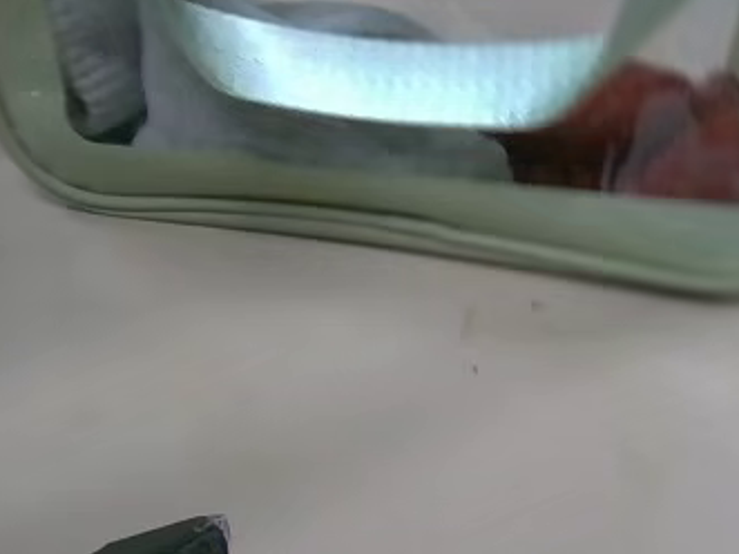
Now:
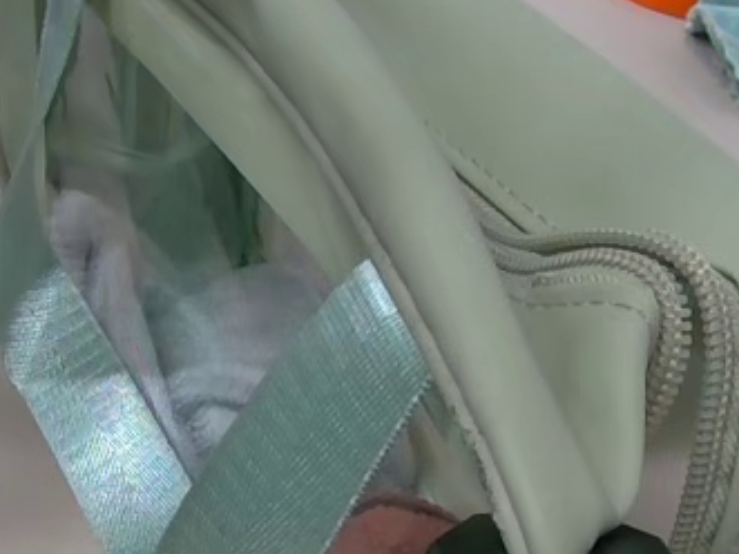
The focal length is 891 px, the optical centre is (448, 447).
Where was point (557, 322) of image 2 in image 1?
out of view
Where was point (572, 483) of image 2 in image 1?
moved
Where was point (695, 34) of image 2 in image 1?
out of view
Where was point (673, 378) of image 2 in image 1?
out of view
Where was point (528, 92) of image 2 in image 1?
out of view
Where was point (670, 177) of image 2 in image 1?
out of view
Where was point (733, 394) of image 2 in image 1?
out of view
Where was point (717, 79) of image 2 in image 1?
out of view
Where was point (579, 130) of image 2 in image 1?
out of view
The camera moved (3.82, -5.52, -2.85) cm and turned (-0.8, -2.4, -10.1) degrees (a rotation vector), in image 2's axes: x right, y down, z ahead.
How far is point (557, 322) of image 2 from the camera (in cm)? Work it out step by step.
In image 1: out of view, so can't triangulate
Estimated depth ≈ 10.2 cm
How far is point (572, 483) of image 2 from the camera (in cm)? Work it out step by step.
In image 1: it moved, so can't triangulate
Estimated depth ≈ 8.7 cm
